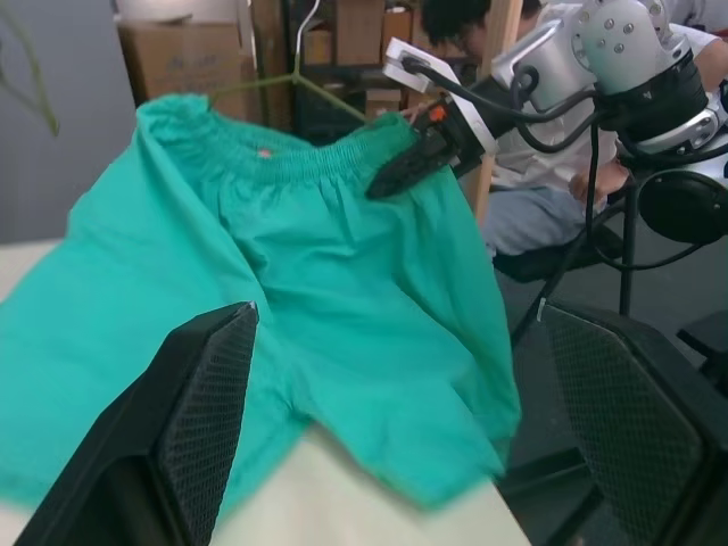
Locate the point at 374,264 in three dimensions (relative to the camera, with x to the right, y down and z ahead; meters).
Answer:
(0.009, -0.009, 0.389)

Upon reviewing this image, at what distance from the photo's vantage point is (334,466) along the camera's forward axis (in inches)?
11.21

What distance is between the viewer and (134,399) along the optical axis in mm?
64

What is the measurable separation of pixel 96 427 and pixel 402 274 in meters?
0.336

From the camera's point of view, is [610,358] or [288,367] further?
[288,367]

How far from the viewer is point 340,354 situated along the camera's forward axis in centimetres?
34.7

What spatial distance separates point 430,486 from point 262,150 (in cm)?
28.3

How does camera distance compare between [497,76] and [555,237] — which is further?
[555,237]

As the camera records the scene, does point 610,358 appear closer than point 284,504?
Yes

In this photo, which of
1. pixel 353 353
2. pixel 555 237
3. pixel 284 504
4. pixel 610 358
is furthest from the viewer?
pixel 555 237

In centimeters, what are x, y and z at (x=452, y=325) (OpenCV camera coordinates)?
(7.3, 4.2, 37.3)

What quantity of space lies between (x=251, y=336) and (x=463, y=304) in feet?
0.930

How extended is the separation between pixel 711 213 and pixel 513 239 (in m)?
0.755

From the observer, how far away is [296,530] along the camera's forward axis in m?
0.250

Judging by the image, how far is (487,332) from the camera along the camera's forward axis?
35.6 centimetres

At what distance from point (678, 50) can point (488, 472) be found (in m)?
0.300

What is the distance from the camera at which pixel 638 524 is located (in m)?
0.071

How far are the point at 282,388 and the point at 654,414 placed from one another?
271mm

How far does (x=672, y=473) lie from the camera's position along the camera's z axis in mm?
63

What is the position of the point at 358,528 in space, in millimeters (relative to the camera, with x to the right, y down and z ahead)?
(-3, 144, 252)

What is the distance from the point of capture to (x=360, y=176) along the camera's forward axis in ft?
1.214

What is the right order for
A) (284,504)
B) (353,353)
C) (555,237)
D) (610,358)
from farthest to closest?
1. (555,237)
2. (353,353)
3. (284,504)
4. (610,358)

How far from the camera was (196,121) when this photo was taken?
351 mm
